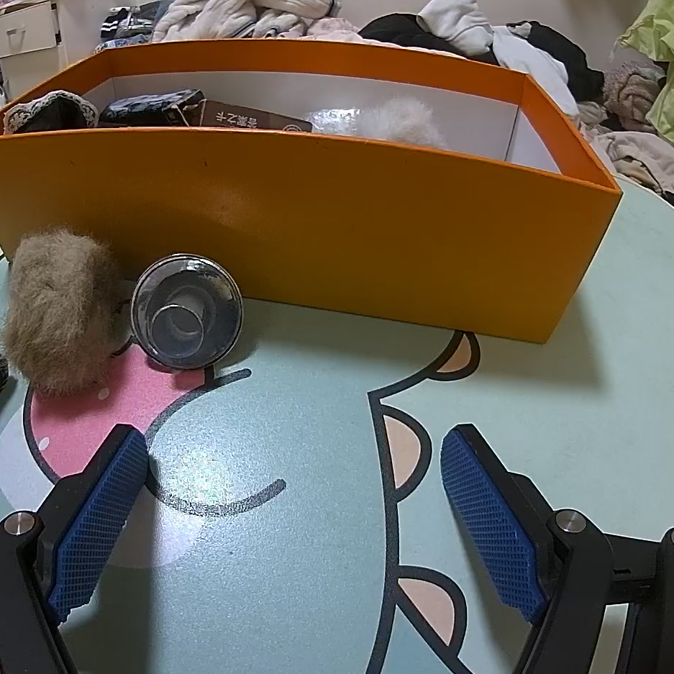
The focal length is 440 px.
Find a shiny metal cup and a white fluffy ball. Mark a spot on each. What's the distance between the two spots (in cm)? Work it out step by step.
Shiny metal cup: pixel (186, 322), depth ≈ 12.7 cm
White fluffy ball: pixel (402, 121), depth ≈ 15.7 cm
Offset across the image ≈ 10.7 cm
Depth offset = 15.7 - 12.7 = 3.0 cm
Distance = √(offset across the image² + depth offset²) = √(10.7² + 3.0²) = 11.1 cm
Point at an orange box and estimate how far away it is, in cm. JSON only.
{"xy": [294, 236], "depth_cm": 13.2}
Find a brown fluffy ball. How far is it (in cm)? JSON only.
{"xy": [60, 313], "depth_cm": 11.5}
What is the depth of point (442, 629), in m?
0.08
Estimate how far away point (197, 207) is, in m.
0.13
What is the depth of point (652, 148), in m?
0.61
